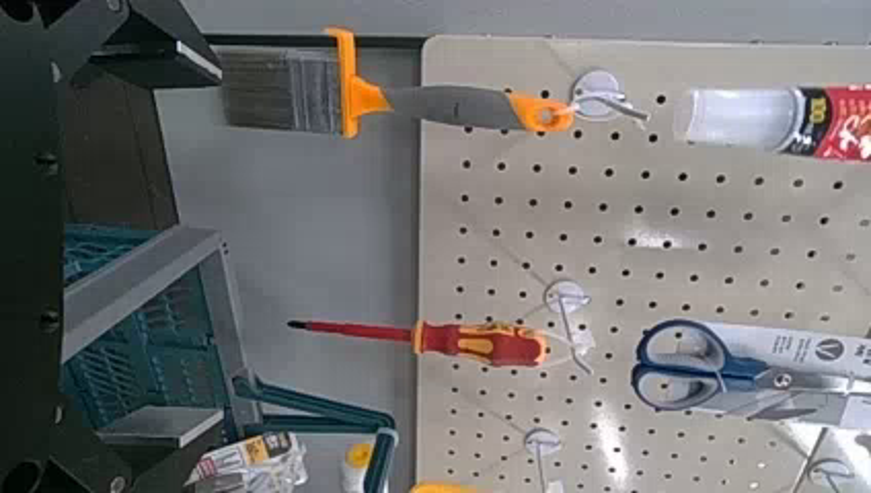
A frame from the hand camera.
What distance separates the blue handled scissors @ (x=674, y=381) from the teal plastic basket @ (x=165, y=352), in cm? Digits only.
44.4
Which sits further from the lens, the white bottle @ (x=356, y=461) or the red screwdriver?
white bottle
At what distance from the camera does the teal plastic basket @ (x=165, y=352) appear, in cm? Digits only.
32.6
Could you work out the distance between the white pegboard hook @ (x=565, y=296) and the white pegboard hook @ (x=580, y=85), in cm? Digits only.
18.1
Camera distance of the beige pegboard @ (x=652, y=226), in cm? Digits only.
37.3
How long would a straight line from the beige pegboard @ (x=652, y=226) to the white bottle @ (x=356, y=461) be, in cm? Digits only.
32.9
